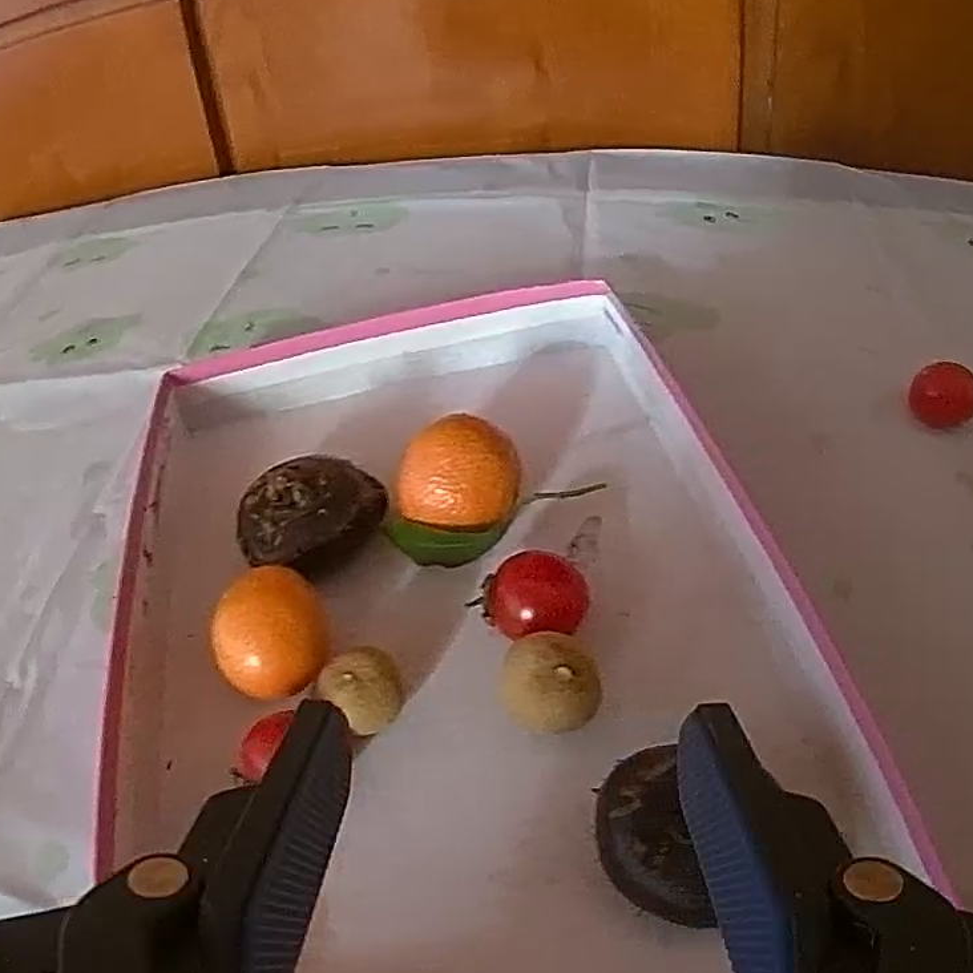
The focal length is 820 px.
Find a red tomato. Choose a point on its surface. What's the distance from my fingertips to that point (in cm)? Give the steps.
Where the fingertips would meet: at (511, 716), depth ≈ 13.1 cm
Red tomato: at (535, 594), depth ≈ 22.7 cm
Forward = object depth − fingertip depth = 22.7 − 13.1 = 9.6 cm
Right of the fingertips ≈ 0.6 cm
Down from the fingertips ≈ -1.0 cm
Distance = √(forward² + right² + down²) = √(9.6² + 0.6² + (-1.0)²) = 9.7 cm
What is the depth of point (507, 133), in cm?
52.9
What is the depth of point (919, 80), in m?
0.459
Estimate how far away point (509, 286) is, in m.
0.390
